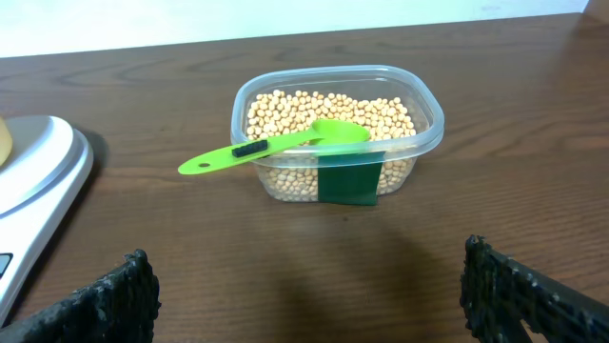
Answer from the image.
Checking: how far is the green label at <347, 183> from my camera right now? 9.4 in
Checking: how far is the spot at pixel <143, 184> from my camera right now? 11.5 in
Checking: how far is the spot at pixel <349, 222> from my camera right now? 9.9 in
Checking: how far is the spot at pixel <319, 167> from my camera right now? 8.3 in
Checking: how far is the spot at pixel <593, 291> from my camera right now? 7.9 in
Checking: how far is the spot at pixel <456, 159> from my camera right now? 11.7 in
